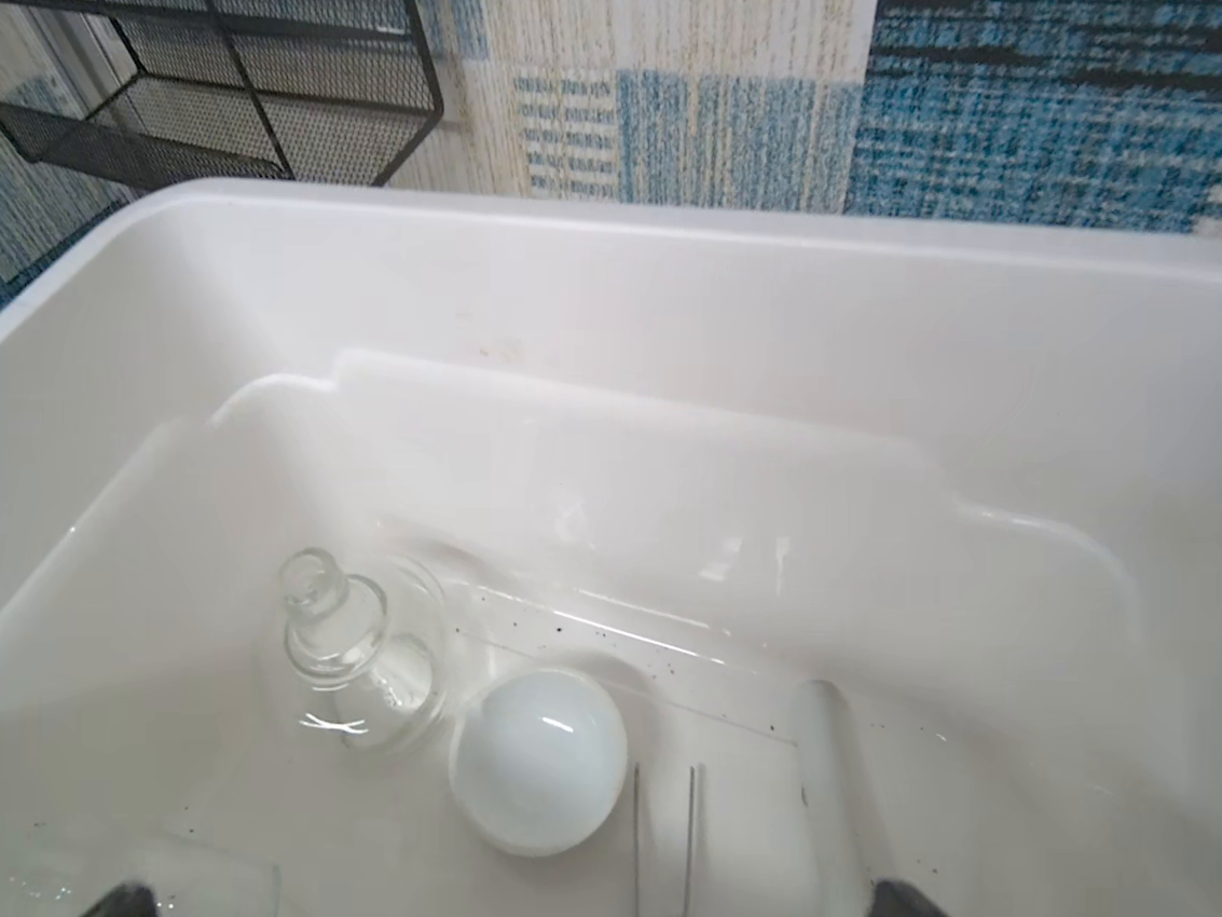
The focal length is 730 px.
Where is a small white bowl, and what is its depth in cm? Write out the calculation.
Location: (537, 762)
Edge pixels: (475, 828), (609, 694)
Size in the image = √((609 - 475)² + (828 - 694)²) = 190 px
Real size ≈ 6.9 cm
Depth = focal length × real size / size in the image = 730 × 6.9 / 190 = 26.5 cm
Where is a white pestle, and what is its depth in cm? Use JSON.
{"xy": [828, 812], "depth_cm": 25.3}
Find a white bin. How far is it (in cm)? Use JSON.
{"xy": [609, 251], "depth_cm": 21.8}
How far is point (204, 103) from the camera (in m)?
0.564
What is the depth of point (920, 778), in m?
0.254
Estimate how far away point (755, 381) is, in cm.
22.8
